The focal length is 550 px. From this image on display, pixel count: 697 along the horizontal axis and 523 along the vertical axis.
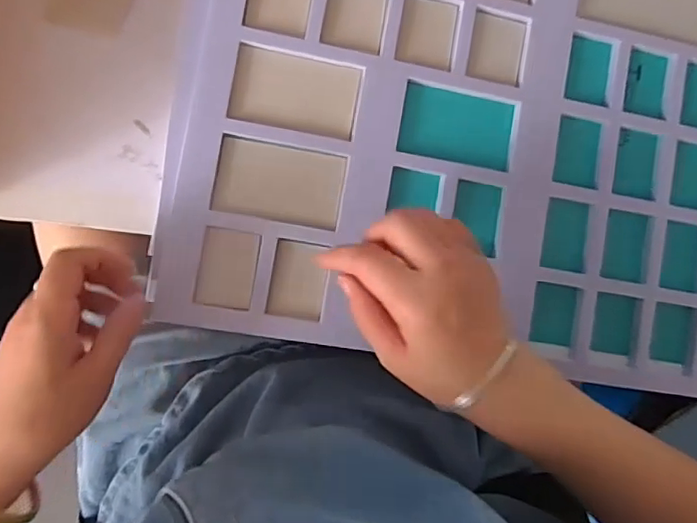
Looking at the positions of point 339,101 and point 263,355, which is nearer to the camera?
point 339,101

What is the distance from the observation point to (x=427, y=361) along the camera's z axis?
310 mm

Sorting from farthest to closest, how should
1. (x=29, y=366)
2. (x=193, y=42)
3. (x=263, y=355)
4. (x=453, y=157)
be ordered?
(x=263, y=355)
(x=453, y=157)
(x=193, y=42)
(x=29, y=366)

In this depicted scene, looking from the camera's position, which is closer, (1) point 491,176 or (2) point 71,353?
(2) point 71,353

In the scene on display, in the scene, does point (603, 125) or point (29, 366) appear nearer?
point (29, 366)

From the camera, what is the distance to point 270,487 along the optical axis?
1.099 feet

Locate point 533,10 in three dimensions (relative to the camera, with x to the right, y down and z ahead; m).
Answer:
(0.142, -0.194, 0.409)

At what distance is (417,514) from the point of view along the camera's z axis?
12.53 inches

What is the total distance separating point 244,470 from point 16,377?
0.460 ft

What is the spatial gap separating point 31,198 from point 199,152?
0.152 metres

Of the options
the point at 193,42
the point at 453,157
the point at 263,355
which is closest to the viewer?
the point at 193,42

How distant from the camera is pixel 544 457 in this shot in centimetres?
32.8

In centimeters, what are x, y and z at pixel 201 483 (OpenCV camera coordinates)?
(-8.5, 12.6, 32.9)

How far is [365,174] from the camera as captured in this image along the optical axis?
1.286 ft

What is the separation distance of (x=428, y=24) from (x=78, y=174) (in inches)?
11.78

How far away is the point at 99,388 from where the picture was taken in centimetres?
32.5

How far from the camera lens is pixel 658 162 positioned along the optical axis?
437 millimetres

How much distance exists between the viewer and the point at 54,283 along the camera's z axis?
0.317 m

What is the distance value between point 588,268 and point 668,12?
221 mm

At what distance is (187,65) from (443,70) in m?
0.186

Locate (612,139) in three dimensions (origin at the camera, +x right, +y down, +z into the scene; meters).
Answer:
(0.206, -0.096, 0.427)

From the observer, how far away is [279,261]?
0.391m

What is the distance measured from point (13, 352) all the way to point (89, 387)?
0.046 meters
